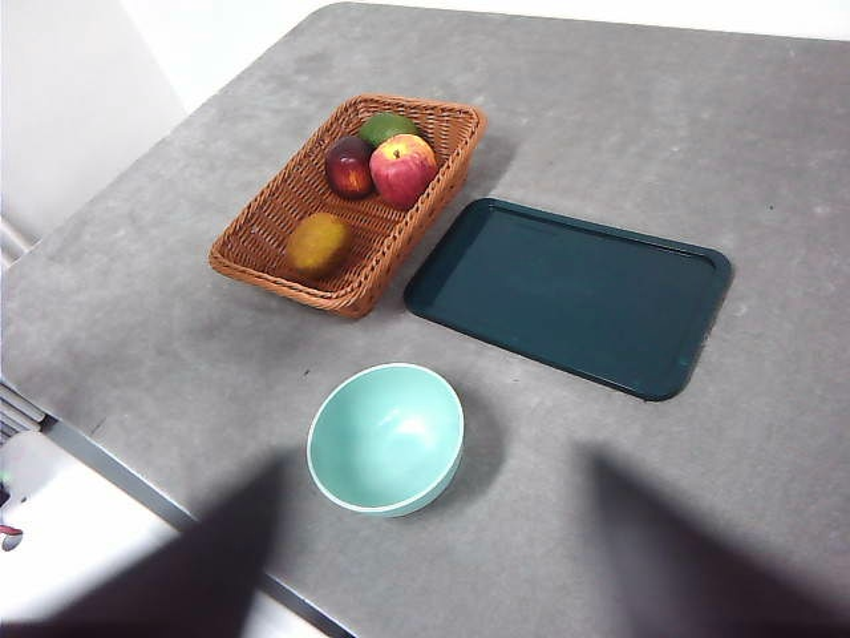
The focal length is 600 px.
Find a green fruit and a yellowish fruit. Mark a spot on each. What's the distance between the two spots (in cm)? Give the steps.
Green fruit: at (387, 126), depth ≈ 66.2 cm
Yellowish fruit: at (320, 242), depth ≈ 60.8 cm
Offset in the image plane ≈ 14.8 cm
Depth offset = 66.2 - 60.8 = 5.4 cm
Distance = sqrt(offset in the image plane^2 + depth offset^2) = sqrt(14.8^2 + 5.4^2) = 15.8 cm
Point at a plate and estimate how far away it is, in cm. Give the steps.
Pixel: (571, 294)
Edges: (440, 240), (707, 334)
Size in pixels = sqrt((707 - 440)^2 + (334 - 240)^2) = 283 px
True size ≈ 27.1 cm
Distance from the camera = focal length * true size / size in pixels = 600 * 27.1 / 283 = 57.5 cm
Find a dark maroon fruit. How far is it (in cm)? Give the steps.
Pixel: (348, 165)
Edges: (348, 136), (348, 198)
Size in pixels = 198 - 136 = 62 px
True size ≈ 6.7 cm
Distance from the camera = focal length * true size / size in pixels = 600 * 6.7 / 62 = 64.8 cm
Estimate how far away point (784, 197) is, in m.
0.56
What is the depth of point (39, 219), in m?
1.43
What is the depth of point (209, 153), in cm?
83.3
